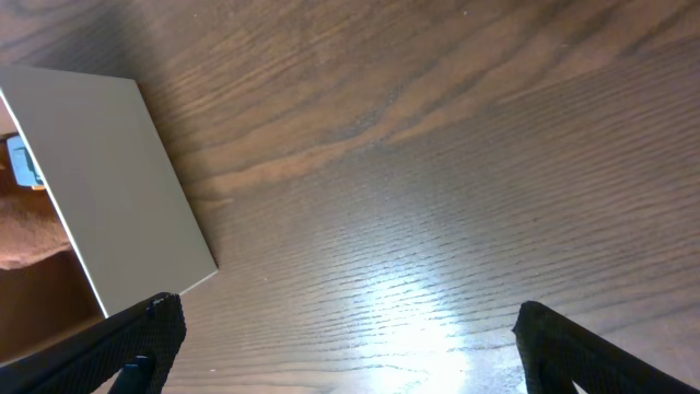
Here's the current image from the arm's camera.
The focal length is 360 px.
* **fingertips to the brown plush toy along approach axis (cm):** 18.6
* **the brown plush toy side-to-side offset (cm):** left: 26.9
